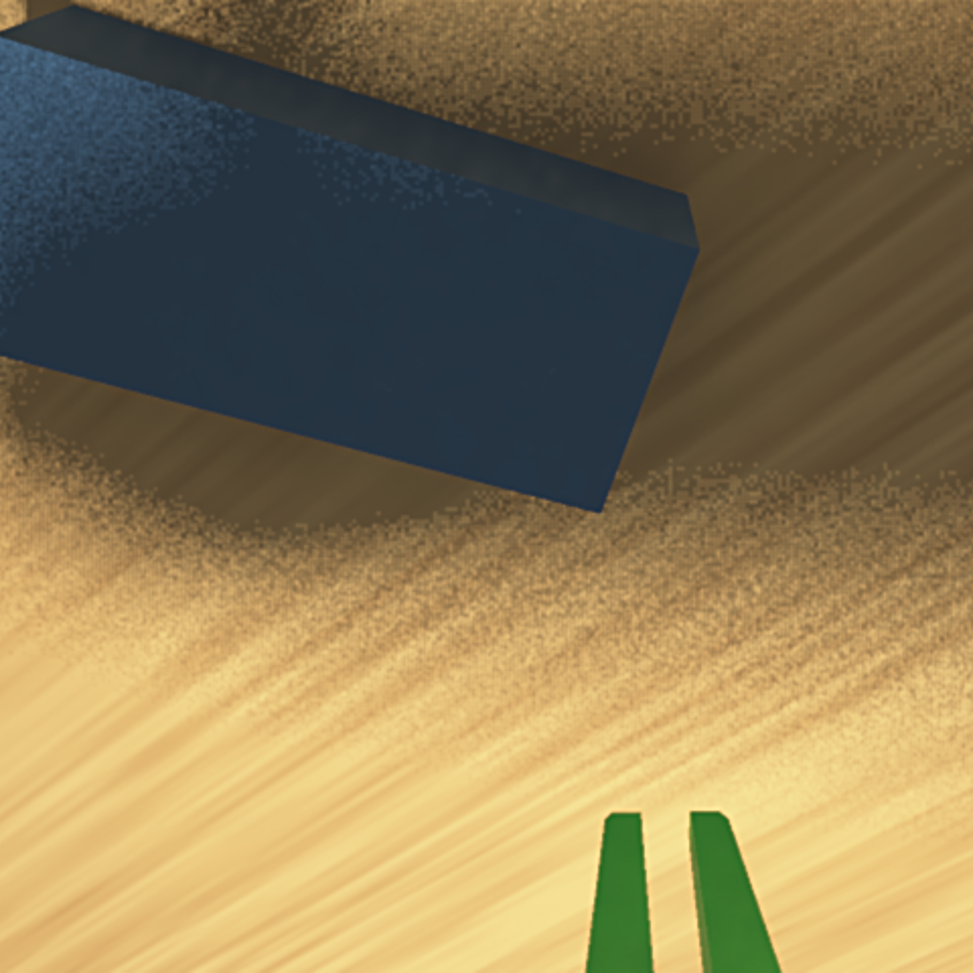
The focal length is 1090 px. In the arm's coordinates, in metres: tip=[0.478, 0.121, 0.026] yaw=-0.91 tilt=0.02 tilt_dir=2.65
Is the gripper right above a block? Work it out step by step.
Block: at (321, 258)
Where the gripper would land: (642, 479)
Error right in the image: about -0.045 m
Error up in the image: about 0.050 m
Image right, in the arm's axes = (cos(yaw), sin(yaw)) = (cos(-0.91), sin(-0.91)) = (0.614, -0.790)
Image up, in the arm's axes = (-sin(yaw), cos(yaw)) = (0.790, 0.614)
Move = error right * image right + error up * image up = -0.045 * (0.614, -0.790) + 0.050 * (0.790, 0.614) = (0.012, 0.066) m
Goal = tip + move = (0.478, 0.121) + (0.012, 0.066) = (0.490, 0.187) m
Length of the move = sqrt(0.012^2 + 0.066^2) = 0.067 m
Lined up (within 0.02 m)? 0.067 >= 0.02, so no
